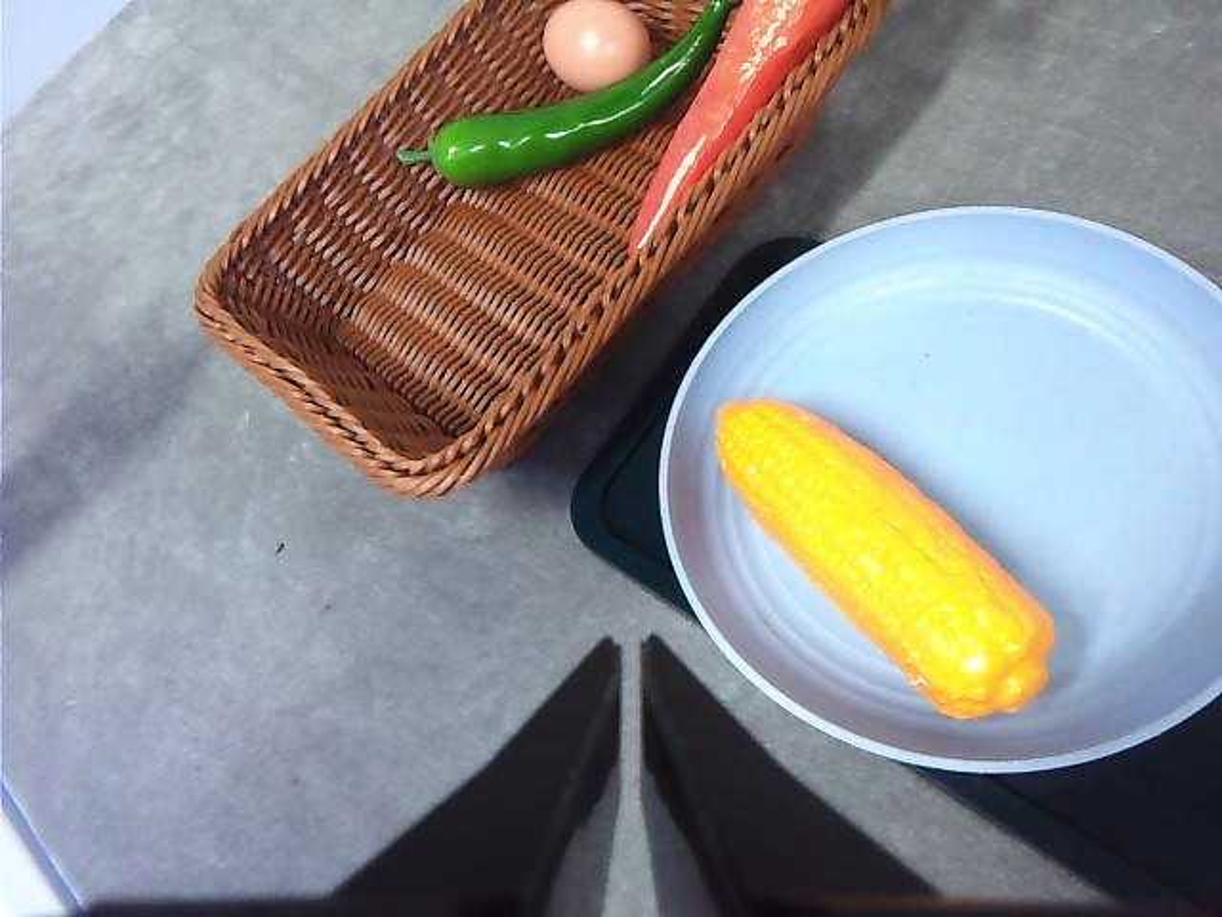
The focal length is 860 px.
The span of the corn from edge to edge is 1.7 in.
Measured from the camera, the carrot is 13.7 in away.
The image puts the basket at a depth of 16.1 in.
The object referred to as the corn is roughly 5.4 in long.
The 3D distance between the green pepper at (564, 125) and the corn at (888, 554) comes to 10.2 in.
